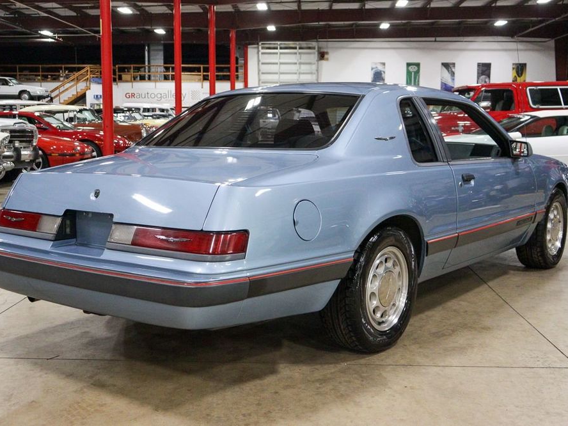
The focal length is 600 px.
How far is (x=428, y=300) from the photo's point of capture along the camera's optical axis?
4.08 meters

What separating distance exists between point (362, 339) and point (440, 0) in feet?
74.7

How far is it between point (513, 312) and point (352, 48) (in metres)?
26.0

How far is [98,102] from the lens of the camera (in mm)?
29605

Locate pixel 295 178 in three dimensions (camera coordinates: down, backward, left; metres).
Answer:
(-0.15, -2.54, -0.05)

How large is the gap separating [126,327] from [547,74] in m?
28.7

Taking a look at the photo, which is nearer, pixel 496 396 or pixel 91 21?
pixel 496 396

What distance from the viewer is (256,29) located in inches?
1101

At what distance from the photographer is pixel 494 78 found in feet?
92.5

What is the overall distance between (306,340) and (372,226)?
84 cm

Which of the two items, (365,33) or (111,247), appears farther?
(365,33)

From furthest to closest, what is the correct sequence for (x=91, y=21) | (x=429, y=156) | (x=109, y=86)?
(x=91, y=21) → (x=109, y=86) → (x=429, y=156)

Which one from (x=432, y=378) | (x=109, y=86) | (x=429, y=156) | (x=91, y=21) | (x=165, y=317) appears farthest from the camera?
(x=91, y=21)

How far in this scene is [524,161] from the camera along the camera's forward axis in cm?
429

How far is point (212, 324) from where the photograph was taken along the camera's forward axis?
7.72 feet

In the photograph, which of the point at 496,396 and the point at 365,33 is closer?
the point at 496,396

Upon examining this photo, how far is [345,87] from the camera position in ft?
11.0

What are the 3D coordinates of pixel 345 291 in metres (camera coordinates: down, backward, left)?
(0.36, -2.81, -0.29)

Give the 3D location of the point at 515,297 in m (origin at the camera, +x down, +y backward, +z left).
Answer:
(0.58, -4.19, -1.60)

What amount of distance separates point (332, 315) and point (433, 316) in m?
1.10

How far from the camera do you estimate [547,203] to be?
4.63 m

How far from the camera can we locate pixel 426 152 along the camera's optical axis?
11.1 feet

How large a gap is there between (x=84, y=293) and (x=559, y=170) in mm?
3833
